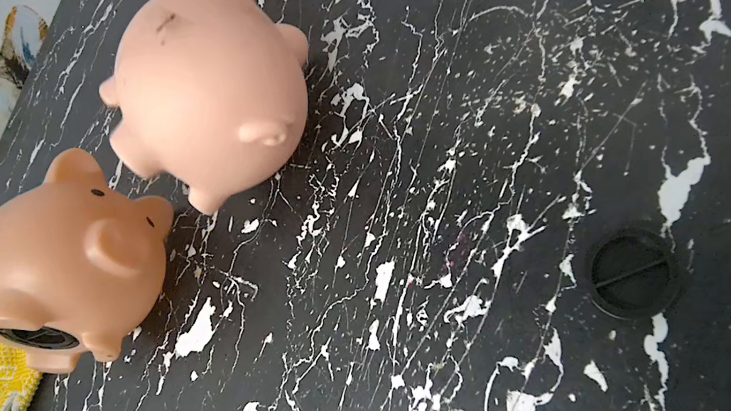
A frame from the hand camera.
Question: Turned upside down by a half turn, would the image show the loose black plug in its left half?
Answer: Yes.

Question: If the image is given a quarter turn clockwise, would the darker tan piggy bank at 64,270 end up below or above the loose black plug?
Answer: Above.

Question: Which direction of camera yaw, left or right, would take the pale pink piggy bank at 212,91 farther from the middle of the image?
Answer: Right.

Question: Is the pixel column number of the pale pink piggy bank at 212,91 lower than that of the image's centre column?
Answer: Yes.

Question: Scanning the photo from top to bottom, do you reach the pale pink piggy bank at 212,91 before the loose black plug?
Answer: Yes.

